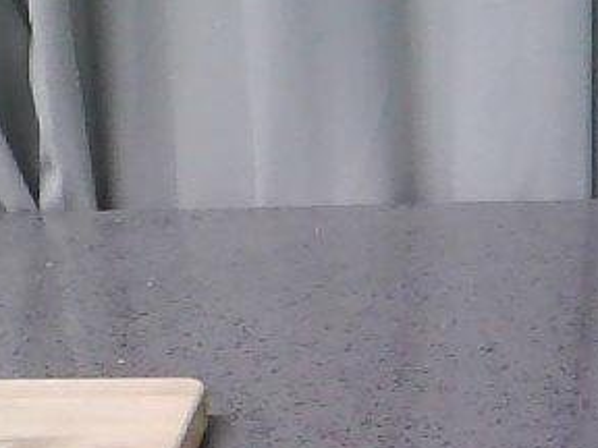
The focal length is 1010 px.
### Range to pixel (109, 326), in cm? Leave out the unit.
50.3

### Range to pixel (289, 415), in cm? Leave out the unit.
39.5

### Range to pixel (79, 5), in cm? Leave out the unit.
70.5

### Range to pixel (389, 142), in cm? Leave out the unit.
70.7

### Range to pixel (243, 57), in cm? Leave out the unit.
70.5

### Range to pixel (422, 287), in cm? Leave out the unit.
53.5

